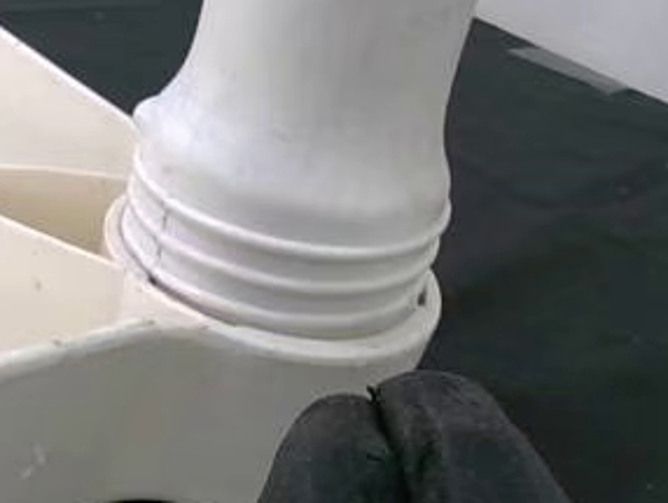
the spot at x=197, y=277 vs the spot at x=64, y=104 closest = spot at x=197, y=277
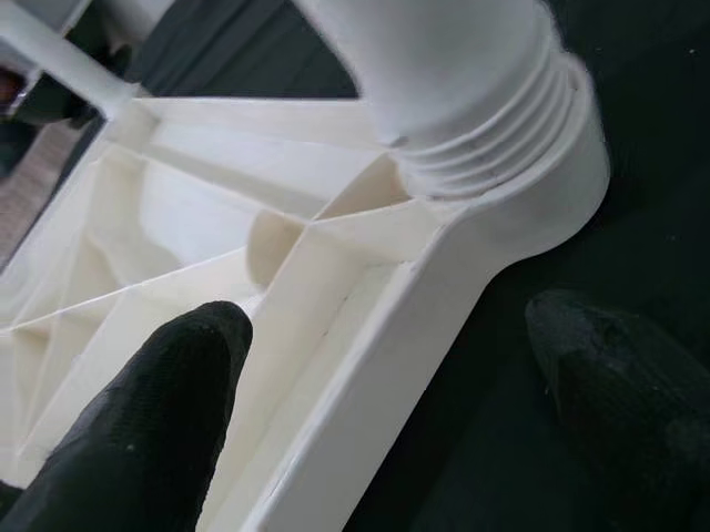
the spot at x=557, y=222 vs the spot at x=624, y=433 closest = spot at x=624, y=433
